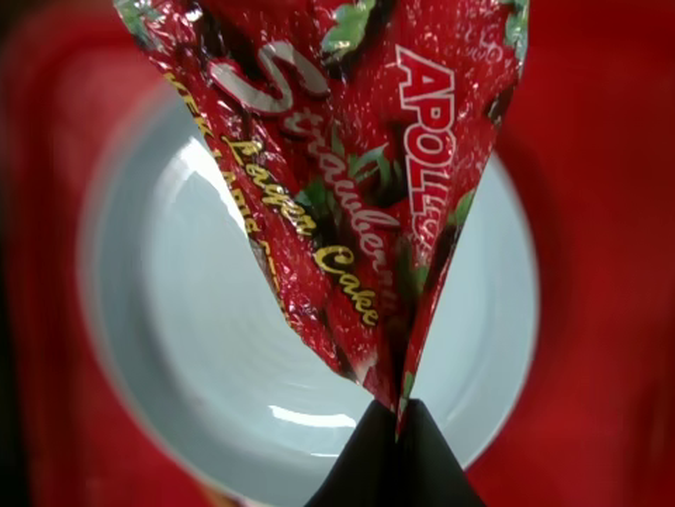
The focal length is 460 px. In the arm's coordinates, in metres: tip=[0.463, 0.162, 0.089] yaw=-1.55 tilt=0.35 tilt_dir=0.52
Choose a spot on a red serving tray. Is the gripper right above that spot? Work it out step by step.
Red serving tray: at (636, 142)
Where the gripper would land: (434, 316)
Gap right in the picture ~ 0.069 m
Gap up in the picture ~ 0.065 m
Picture right, in the arm's axes = (cos(yaw), sin(yaw)) = (cos(-1.55), sin(-1.55)) = (0.021, -1.000)
Picture up, in the arm's axes = (-sin(yaw), cos(yaw)) = (1.000, 0.021)
Move = gap right * picture right + gap up * picture up = 0.069 * (0.021, -1.000) + 0.065 * (1.000, 0.021) = (0.066, -0.068) m
New position = tip + move = (0.463, 0.162) + (0.066, -0.068) = (0.529, 0.094) m
Distance to move = sqrt(0.066**2 + (-0.068)**2) = 0.095 m
Lined up (within 0.02 m)? 0.095 >= 0.02, so no
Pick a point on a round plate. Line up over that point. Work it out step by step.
Round plate: at (236, 399)
Where the gripper would land: (434, 316)
Gap right in the picture ~ -0.088 m
Gap up in the picture ~ -0.044 m
Picture right, in the arm's axes = (cos(yaw), sin(yaw)) = (cos(-1.55), sin(-1.55)) = (0.021, -1.000)
Picture up, in the arm's axes = (-sin(yaw), cos(yaw)) = (1.000, 0.021)
Move = gap right * picture right + gap up * picture up = -0.088 * (0.021, -1.000) + (-0.044) * (1.000, 0.021) = (-0.046, 0.087) m
New position = tip + move = (0.463, 0.162) + (-0.046, 0.087) = (0.417, 0.249) m
Distance to move = sqrt((-0.046)**2 + 0.087**2) = 0.098 m
Lined up before moving (within 0.02 m)? 0.098 >= 0.02, so no
